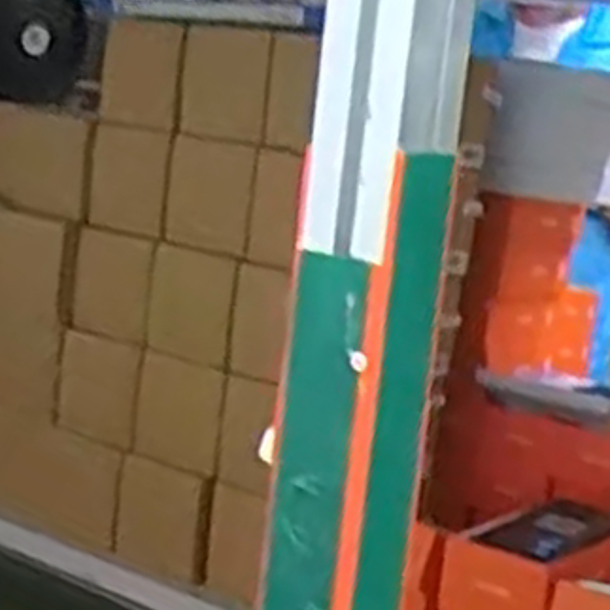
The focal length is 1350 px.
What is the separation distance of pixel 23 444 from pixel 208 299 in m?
0.26

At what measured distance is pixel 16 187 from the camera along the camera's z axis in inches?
53.54

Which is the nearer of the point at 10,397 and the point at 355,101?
the point at 355,101

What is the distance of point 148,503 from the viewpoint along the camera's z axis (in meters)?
1.34

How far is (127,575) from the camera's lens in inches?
53.32

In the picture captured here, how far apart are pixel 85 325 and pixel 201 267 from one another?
12.4 centimetres

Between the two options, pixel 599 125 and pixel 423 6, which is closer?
pixel 423 6

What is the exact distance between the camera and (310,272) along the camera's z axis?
52.1 centimetres

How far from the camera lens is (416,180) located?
19.62 inches

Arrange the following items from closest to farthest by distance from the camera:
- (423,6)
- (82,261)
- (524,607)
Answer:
(423,6) → (524,607) → (82,261)

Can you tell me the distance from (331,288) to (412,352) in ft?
0.13

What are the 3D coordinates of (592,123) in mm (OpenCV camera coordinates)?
(291, -184, 1350)

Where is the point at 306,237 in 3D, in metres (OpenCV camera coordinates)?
(0.001, -0.026, 0.516)

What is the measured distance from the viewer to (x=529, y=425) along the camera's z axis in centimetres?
136.1

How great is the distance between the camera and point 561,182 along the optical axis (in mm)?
1363

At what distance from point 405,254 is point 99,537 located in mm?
922

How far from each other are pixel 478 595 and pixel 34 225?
566 millimetres

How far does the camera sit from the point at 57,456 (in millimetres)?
1375

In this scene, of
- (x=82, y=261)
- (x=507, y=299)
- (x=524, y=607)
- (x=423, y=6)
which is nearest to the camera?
(x=423, y=6)

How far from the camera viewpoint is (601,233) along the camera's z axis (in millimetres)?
1919

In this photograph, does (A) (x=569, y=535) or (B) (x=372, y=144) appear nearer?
(B) (x=372, y=144)

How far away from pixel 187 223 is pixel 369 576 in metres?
0.80

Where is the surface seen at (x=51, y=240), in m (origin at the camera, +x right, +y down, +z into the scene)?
(-0.245, -0.062, 1.345)
